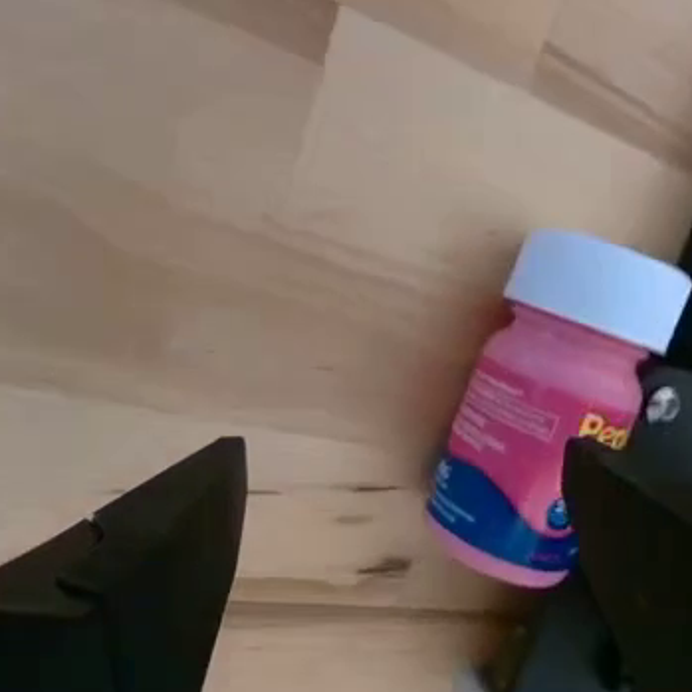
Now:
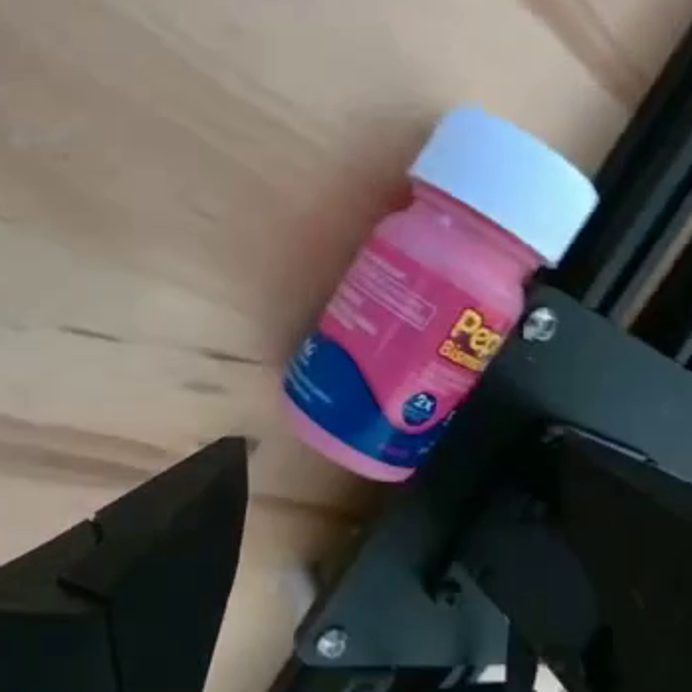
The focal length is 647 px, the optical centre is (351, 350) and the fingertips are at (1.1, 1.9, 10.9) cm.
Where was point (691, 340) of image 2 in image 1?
out of view
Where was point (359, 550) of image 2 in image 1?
[529, 651]
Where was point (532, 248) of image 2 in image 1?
[637, 344]
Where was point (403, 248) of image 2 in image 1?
[514, 366]
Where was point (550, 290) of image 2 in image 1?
[665, 370]
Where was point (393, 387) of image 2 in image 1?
[532, 498]
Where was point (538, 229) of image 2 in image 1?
[638, 325]
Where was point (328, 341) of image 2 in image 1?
[461, 463]
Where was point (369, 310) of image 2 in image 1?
[494, 429]
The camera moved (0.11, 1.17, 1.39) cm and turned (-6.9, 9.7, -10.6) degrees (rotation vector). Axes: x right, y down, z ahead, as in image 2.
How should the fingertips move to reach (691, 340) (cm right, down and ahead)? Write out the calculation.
Match in image 1: out of view, so can't triangulate
Depth ≈ 20.3 cm
Right of the camera = (x − centre x) × depth ÷ focal length = (691 − 351) × 20.3 ÷ 647 = 10.7 cm
Down from the camera = (y − centre y) × depth ÷ focal length = (340 − 350) × 20.3 ÷ 647 = -0.3 cm
From the fingertips = (right, down, depth) − fingertips = (10.7, -0.3, 20.3) − (1.1, 1.9, 10.9) = (9.6, -2.2, 9.4) cm
Would the fingertips close on that exact spot? no
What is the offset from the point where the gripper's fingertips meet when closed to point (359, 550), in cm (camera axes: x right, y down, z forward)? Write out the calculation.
Match in image 1: (529, 651)
Lens distortion: small, but there's too little parallax to triangulate reliably
Depth ≈ 17.4 cm
Right of the camera = (x − centre x) × depth ÷ focal length = (359 − 351) × 17.4 ÷ 647 = 0.2 cm
Down from the camera = (y − centre y) × depth ÷ focal length = (550 − 350) × 17.4 ÷ 647 = 5.4 cm
From the fingertips = (right, down, depth) − fingertips = (0.2, 5.4, 17.4) − (1.1, 1.9, 10.9) = (-0.9, 3.5, 6.5) cm
Would the fingertips close on that exact spot? no
